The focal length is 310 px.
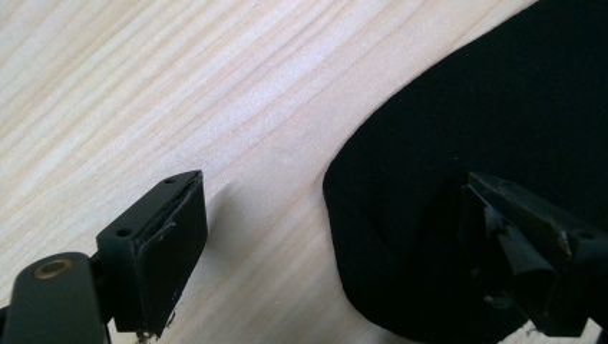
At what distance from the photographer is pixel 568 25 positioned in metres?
0.112

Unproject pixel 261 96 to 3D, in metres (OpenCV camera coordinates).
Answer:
(-0.016, -0.028, 0.114)

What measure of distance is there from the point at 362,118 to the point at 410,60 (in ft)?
0.095

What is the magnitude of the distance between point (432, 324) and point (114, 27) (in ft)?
0.498

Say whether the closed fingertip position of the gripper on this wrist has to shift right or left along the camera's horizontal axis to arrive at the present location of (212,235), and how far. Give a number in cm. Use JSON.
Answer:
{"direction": "left", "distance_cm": 4.0}

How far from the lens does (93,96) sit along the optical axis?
0.381 feet

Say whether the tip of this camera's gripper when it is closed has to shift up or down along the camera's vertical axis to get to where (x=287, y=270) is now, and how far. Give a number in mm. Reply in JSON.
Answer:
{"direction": "down", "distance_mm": 25}

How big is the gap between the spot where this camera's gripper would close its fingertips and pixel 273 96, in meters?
0.041

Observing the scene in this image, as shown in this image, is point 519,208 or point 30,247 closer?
point 519,208

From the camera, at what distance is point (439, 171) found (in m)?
0.094

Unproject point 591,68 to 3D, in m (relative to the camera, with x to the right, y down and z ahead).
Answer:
(0.101, -0.037, 0.109)

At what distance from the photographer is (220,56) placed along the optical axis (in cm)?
11.7

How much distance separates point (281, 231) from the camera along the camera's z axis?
4.12 inches

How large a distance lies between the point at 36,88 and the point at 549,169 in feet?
0.601

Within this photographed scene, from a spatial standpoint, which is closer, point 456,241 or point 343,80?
point 456,241

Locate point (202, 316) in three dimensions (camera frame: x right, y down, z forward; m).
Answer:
(-0.033, 0.047, 0.101)

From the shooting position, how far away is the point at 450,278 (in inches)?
3.42

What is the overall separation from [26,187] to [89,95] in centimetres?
3.9

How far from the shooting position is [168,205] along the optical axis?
0.073 m

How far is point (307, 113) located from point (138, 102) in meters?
0.063

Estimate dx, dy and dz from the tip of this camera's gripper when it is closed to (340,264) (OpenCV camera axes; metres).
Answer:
(0.002, 0.022, -0.013)

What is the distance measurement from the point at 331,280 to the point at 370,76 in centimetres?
7.3

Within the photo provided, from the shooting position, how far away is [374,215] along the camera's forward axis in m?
0.092

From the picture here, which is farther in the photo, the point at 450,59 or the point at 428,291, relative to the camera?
the point at 450,59

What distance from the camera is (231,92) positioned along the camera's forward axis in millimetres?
115
